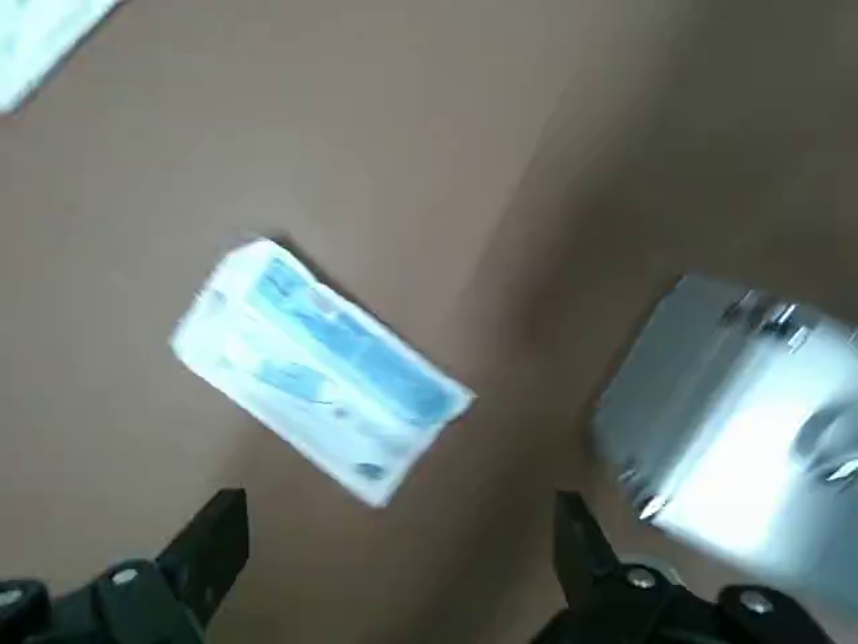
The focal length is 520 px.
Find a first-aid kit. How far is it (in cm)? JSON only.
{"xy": [731, 430], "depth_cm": 31.1}
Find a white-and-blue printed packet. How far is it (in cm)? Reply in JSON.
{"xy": [322, 369], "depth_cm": 46.4}
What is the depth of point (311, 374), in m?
0.465
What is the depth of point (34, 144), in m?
0.447
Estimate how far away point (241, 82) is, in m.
0.428
